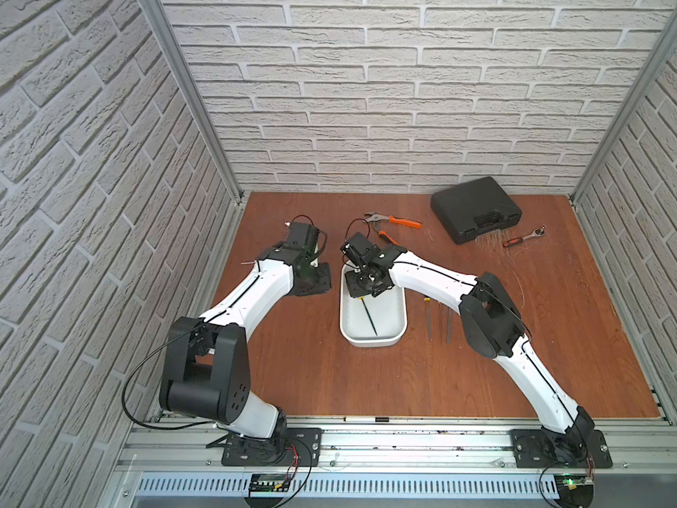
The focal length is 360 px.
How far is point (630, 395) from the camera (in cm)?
83.1
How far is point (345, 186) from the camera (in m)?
1.25
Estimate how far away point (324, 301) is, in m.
0.97
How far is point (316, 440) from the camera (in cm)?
76.0
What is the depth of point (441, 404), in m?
0.82
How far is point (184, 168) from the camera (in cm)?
95.9
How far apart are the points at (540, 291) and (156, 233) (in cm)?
100.1
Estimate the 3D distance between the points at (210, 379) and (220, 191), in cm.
86.0
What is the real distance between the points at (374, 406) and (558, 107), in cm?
93.3
